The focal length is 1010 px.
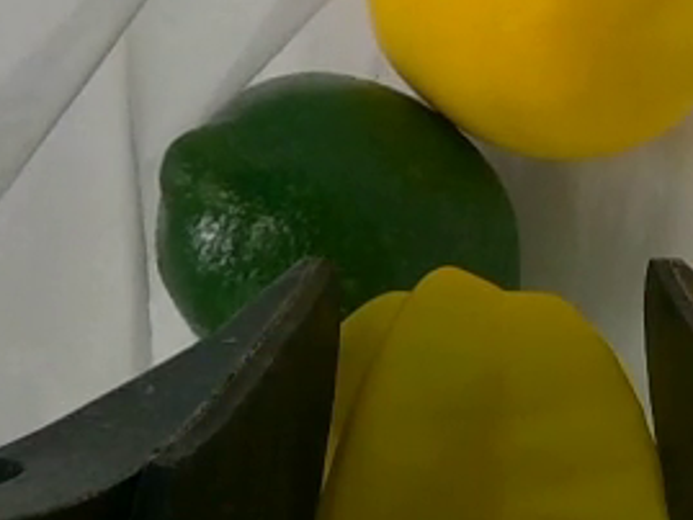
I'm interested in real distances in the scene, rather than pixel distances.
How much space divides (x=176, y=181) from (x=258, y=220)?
0.072 feet

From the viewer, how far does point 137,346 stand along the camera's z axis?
0.310 m

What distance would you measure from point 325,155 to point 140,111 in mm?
133

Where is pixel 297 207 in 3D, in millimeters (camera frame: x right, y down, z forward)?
(-8, -10, 188)

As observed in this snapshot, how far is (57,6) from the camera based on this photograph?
329 millimetres

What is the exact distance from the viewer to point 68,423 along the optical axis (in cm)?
9.5

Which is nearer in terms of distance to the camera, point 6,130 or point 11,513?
point 11,513

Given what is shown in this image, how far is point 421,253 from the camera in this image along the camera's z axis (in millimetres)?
189

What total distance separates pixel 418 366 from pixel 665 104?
86mm

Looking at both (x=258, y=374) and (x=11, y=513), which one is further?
(x=258, y=374)

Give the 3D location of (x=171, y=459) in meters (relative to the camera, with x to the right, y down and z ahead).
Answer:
(-0.013, 0.015, 0.083)

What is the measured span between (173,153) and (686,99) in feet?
0.330

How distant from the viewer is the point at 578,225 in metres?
0.236

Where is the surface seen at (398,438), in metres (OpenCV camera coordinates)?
(0.006, 0.021, 0.122)

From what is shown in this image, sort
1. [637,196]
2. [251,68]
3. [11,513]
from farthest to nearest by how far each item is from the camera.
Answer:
[251,68], [637,196], [11,513]

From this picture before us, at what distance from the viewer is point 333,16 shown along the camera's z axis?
0.896 feet

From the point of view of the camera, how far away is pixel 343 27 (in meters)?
0.271

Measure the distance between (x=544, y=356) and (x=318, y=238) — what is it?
65 millimetres

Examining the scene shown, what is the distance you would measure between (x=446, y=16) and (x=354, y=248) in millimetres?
46

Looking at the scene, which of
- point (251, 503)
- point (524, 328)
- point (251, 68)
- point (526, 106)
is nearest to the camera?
point (251, 503)

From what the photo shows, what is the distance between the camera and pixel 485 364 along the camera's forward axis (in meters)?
0.128

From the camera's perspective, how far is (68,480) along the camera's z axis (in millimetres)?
79

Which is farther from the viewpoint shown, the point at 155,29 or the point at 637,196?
the point at 155,29
